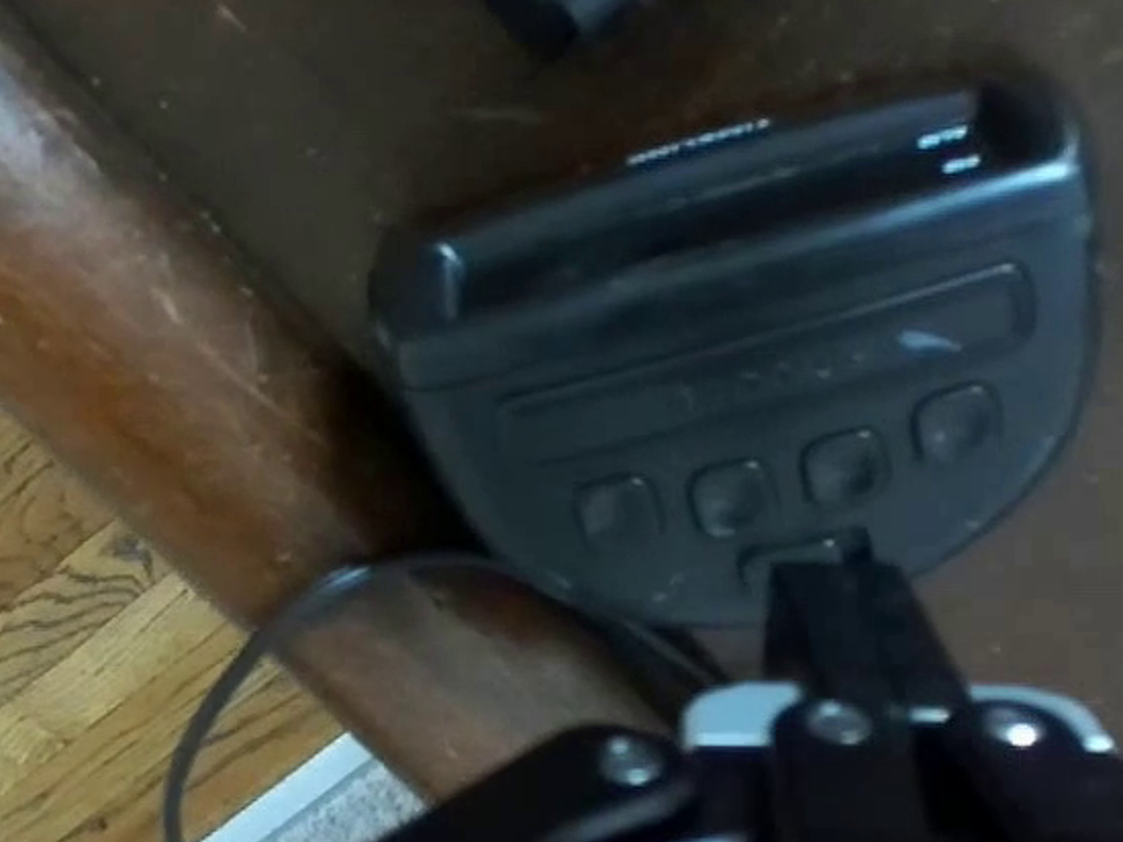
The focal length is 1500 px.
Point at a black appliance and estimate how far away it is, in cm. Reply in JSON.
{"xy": [754, 342], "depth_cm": 19.2}
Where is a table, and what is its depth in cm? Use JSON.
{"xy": [37, 301], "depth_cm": 20.3}
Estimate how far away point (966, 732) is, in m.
0.126
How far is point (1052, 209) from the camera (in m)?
0.185
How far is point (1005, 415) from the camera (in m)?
0.197
